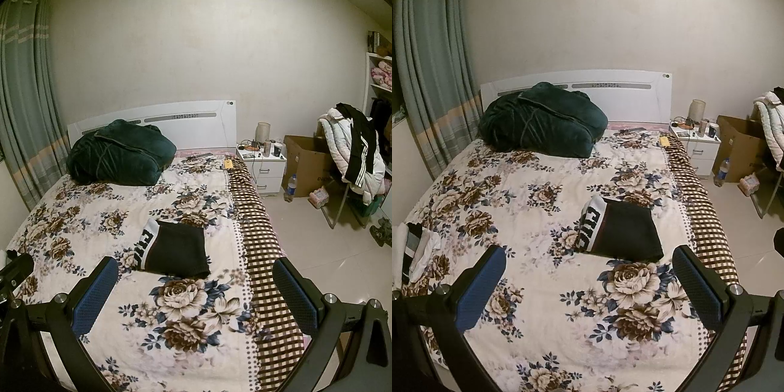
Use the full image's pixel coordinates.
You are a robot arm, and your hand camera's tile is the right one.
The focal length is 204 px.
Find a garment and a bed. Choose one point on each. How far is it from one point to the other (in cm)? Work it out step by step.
Garment: pixel (621, 232), depth ≈ 73.9 cm
Bed: pixel (534, 213), depth ≈ 91.0 cm
Gap in the image plane ≈ 37.6 cm
Depth gap = 91.0 - 73.9 = 17.1 cm
Distance = √(gap in the image plane² + depth gap²) = √(37.6² + 17.1²) = 41.3 cm
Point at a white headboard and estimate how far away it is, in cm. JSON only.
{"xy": [620, 91], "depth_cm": 158.5}
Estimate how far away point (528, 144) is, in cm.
128.8
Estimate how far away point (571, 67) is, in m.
1.53
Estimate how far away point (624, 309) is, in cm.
56.4
